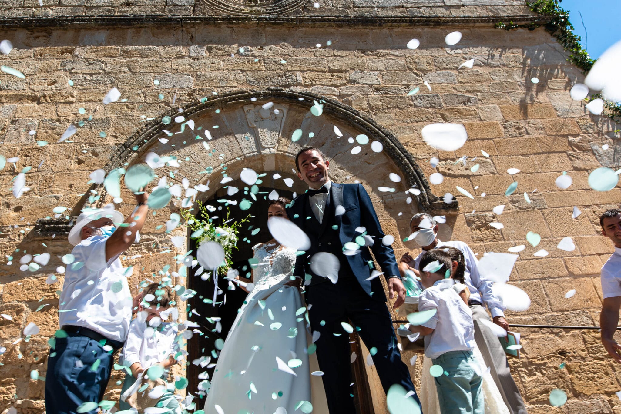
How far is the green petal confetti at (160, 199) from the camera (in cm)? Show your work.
Endpoints: (148, 198), (170, 198)
Physical span ≈ 13.8 cm
Apparent span = 170 - 148 = 22 px
Focal length ≈ 440 px
Distance from the camera = focal length · physical span / apparent span = 440 · 13.8 / 22 = 276.0 cm
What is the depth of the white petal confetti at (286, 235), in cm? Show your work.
Endpoints: (267, 221), (309, 247)
Physical span ≈ 35.6 cm
Apparent span = √((309 - 267)² + (247 - 221)²) = 49 px
Distance from the camera = focal length · physical span / apparent span = 440 · 35.6 / 49 = 319.7 cm
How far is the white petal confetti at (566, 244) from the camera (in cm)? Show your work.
Endpoints: (556, 246), (575, 246)
Physical span ≈ 16.7 cm
Apparent span = 575 - 556 = 19 px
Distance from the camera = focal length · physical span / apparent span = 440 · 16.7 / 19 = 386.7 cm
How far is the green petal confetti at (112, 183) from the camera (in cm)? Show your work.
Endpoints: (115, 168), (113, 197)
Physical span ≈ 25.1 cm
Apparent span = √((115 - 113)² + (197 - 168)²) = 29 px
Distance from the camera = focal length · physical span / apparent span = 440 · 25.1 / 29 = 380.8 cm
